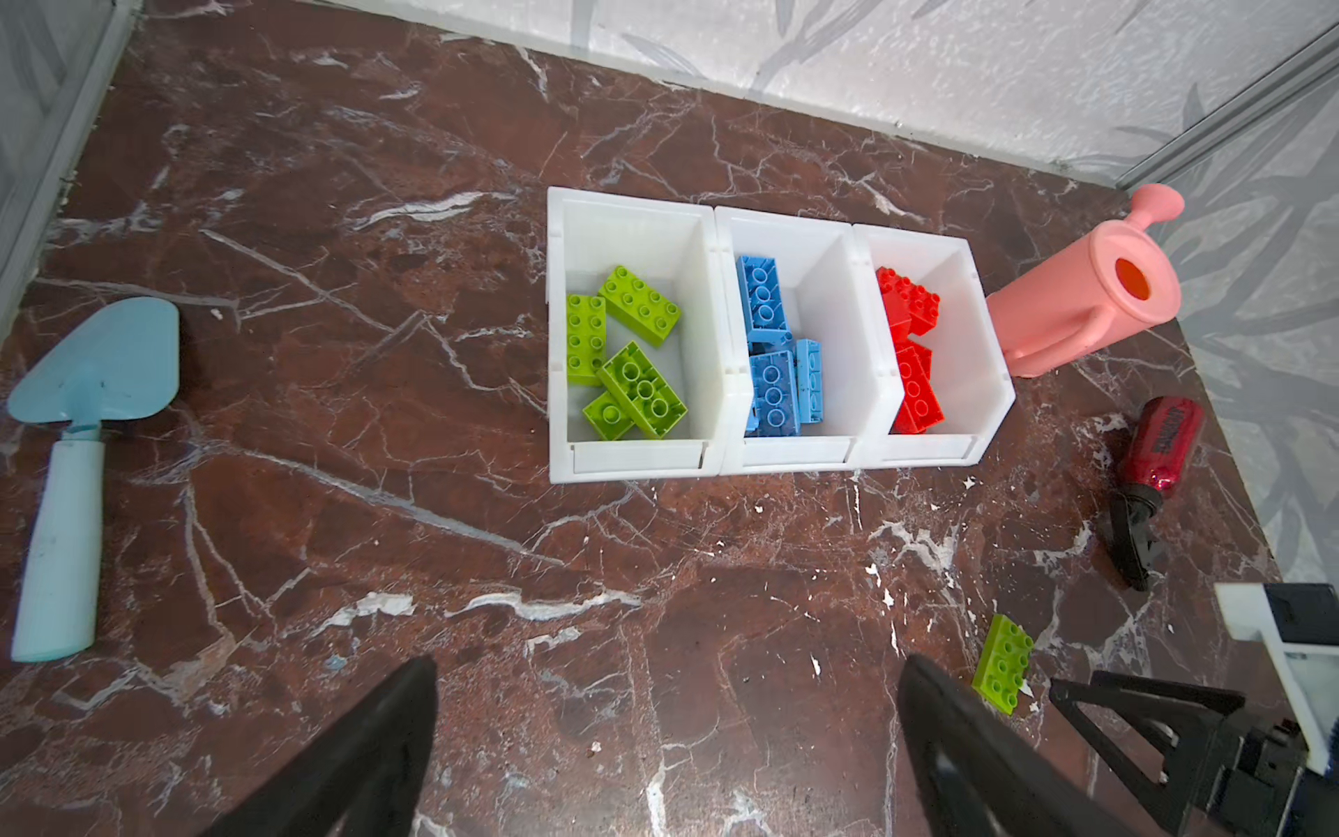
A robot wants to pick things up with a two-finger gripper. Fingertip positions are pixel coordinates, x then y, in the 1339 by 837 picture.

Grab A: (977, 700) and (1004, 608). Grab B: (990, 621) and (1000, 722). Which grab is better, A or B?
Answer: A

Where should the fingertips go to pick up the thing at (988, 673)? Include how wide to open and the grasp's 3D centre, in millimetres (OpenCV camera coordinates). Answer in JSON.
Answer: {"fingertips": [[975, 637], [1028, 686]], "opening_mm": 58, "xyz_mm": [278, 189, 388]}

